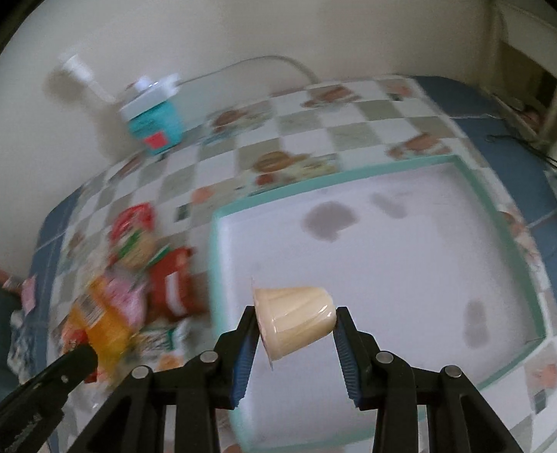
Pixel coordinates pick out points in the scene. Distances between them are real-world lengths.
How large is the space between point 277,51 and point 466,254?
0.423m

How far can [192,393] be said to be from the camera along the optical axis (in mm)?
54

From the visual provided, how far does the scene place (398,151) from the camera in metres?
0.264

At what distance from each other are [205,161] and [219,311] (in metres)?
0.235

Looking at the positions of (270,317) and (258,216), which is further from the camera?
(258,216)

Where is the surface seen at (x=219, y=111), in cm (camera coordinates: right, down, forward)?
(-11.6, -22.6, 41.6)

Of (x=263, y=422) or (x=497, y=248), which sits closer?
(x=263, y=422)

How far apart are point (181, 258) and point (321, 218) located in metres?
0.148

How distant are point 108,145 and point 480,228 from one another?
0.669 m

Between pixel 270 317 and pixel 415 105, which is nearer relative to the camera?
pixel 270 317

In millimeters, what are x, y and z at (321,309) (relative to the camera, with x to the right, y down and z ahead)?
(20, 38, 102)

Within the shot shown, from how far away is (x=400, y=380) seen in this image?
0.055 m

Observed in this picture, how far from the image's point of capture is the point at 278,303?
0.337ft

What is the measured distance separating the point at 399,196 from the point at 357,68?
12.71 inches

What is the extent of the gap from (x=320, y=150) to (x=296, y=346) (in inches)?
9.92

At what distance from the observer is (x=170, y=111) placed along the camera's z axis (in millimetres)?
358

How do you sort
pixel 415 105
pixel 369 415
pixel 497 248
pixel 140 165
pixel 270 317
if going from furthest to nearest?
pixel 140 165 > pixel 415 105 > pixel 497 248 > pixel 369 415 > pixel 270 317

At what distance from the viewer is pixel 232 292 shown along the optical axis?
8.45 inches

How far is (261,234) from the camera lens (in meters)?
0.241

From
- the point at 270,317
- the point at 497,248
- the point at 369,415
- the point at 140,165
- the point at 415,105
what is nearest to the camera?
the point at 270,317

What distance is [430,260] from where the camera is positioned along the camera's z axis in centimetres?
18.7

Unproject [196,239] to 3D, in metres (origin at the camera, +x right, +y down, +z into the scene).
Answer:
(-0.095, 0.013, 0.263)

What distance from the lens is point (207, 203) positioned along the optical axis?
0.946 ft
